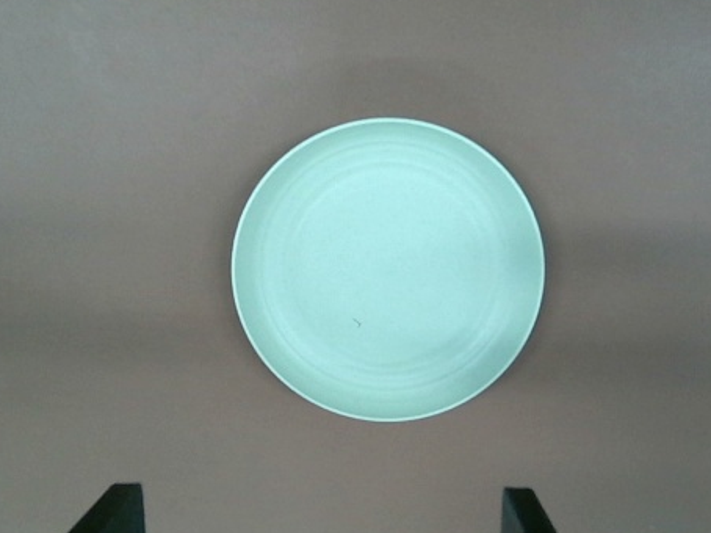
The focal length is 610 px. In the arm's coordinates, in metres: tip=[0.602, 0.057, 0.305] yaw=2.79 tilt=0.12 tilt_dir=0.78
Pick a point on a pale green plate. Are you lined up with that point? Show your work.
Pale green plate: at (387, 246)
Where the gripper would land: (370, 269)
Offset right in the image ~ 0.013 m
Offset up in the image ~ 0.017 m
Image right, in the arm's axes = (cos(yaw), sin(yaw)) = (cos(2.79), sin(2.79)) = (-0.939, 0.344)
Image up, in the arm's axes = (-sin(yaw), cos(yaw)) = (-0.344, -0.939)
Move = offset right * image right + offset up * image up = 0.013 * (-0.939, 0.344) + 0.017 * (-0.344, -0.939) = (-0.018, -0.011) m
New position = tip + move = (0.602, 0.057) + (-0.018, -0.011) = (0.584, 0.046) m
Length of the move = sqrt((-0.018)**2 + (-0.011)**2) = 0.021 m
Lined up (within 0.02 m)? 0.021 >= 0.02, so no
